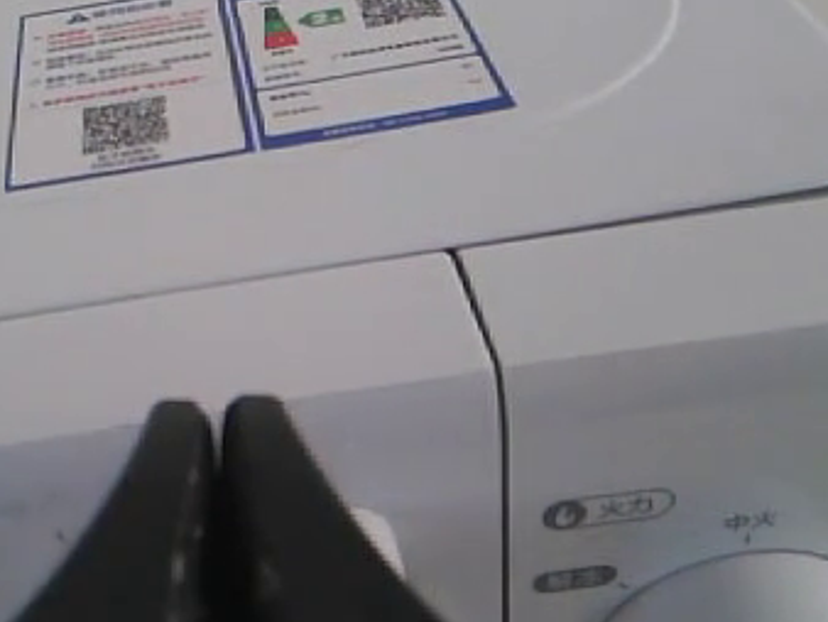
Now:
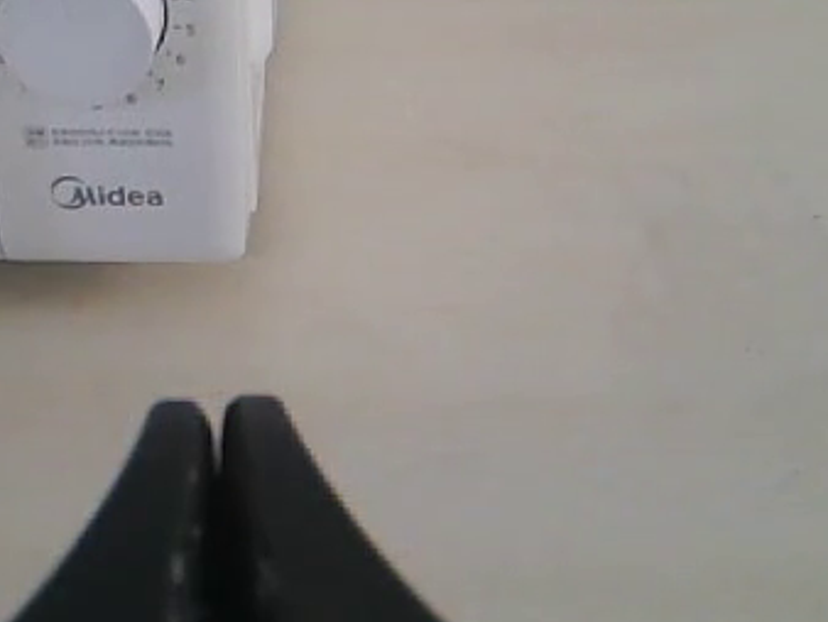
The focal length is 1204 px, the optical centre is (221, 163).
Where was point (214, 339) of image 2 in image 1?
out of view
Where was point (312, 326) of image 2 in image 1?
out of view
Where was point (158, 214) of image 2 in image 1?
out of view
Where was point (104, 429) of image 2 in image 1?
out of view
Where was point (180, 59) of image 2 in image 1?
out of view
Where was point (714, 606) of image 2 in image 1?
out of view
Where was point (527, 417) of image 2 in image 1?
out of view
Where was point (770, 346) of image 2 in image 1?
out of view
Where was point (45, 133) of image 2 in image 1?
out of view
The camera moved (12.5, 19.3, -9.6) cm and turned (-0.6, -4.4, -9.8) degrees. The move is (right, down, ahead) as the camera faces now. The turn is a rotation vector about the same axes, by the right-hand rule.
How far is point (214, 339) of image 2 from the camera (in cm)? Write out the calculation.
Same point in image 1: out of view, so can't triangulate
Estimated depth ≈ 38.3 cm
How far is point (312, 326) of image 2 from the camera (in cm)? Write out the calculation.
Same point in image 1: out of view, so can't triangulate
Estimated depth ≈ 38.6 cm
